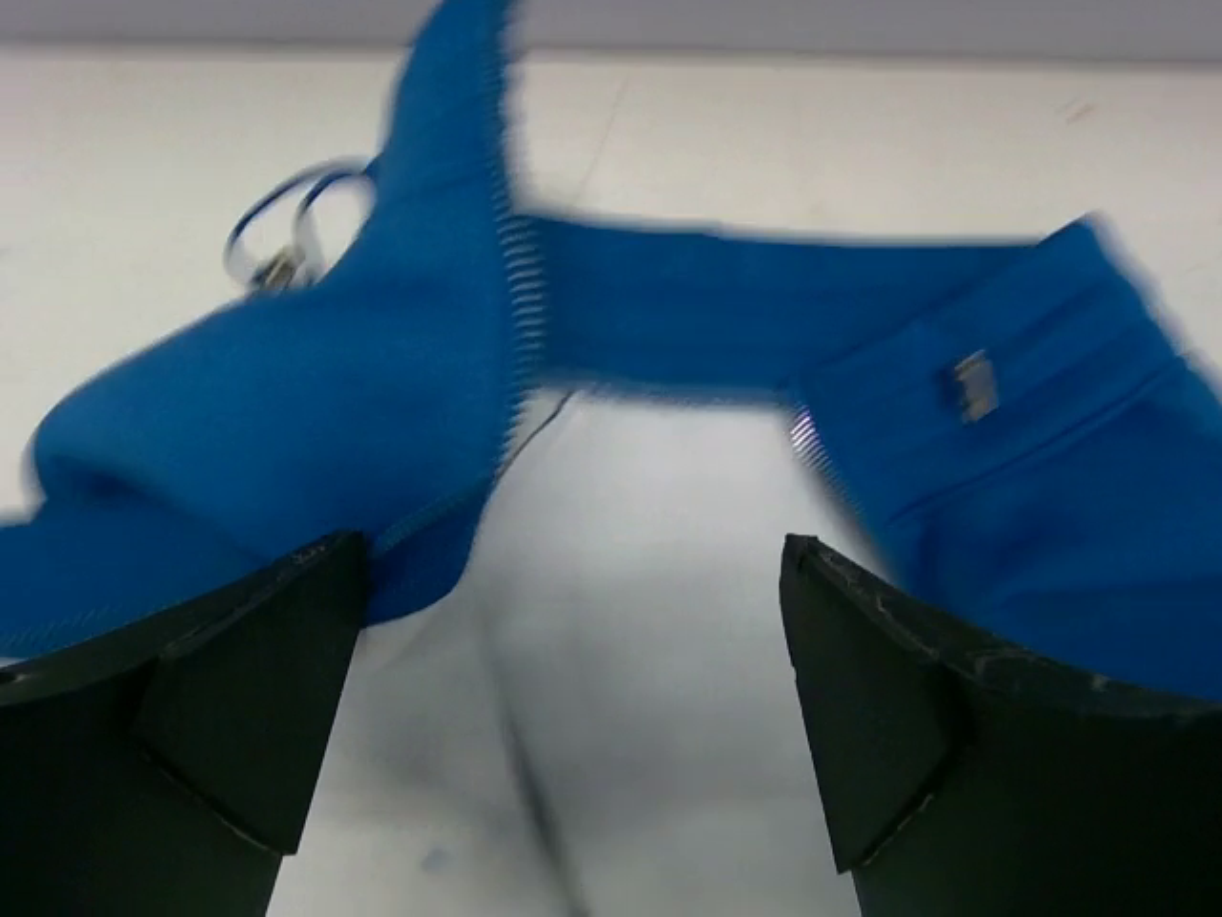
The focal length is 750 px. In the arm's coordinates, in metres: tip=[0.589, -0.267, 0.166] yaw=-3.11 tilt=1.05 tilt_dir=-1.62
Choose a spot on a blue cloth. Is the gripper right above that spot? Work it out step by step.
Blue cloth: at (350, 402)
Going straight down, the gripper lands at: (534, 565)
Error right in the image: about -0.045 m
Error up in the image: about 0.030 m
Image right, in the arm's axes = (cos(yaw), sin(yaw)) = (cos(-3.11), sin(-3.11)) = (-1.000, -0.032)
Image up, in the arm's axes = (-sin(yaw), cos(yaw)) = (0.032, -1.000)
Move = error right * image right + error up * image up = -0.045 * (-1.000, -0.032) + 0.030 * (0.032, -1.000) = (0.046, -0.029) m
Goal = tip + move = (0.589, -0.267) + (0.046, -0.029) = (0.635, -0.296) m
Length of the move = sqrt(0.046^2 + (-0.029)^2) = 0.054 m
Lined up (within 0.02 m)? 0.054 >= 0.02, so no
